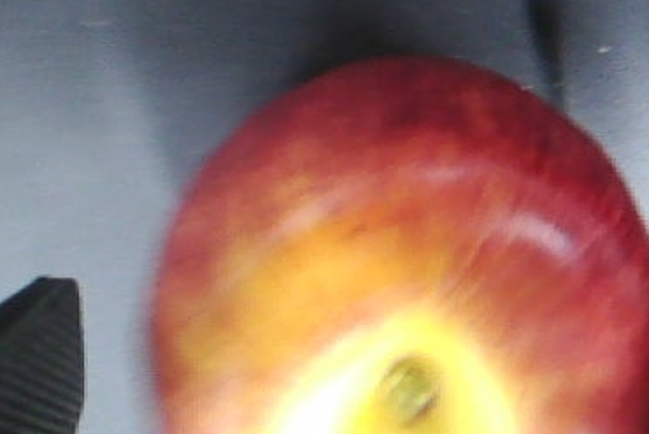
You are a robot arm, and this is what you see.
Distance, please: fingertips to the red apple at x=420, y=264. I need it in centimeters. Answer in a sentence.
The distance separating the red apple at x=420, y=264 from the fingertips is 1.9 centimeters.
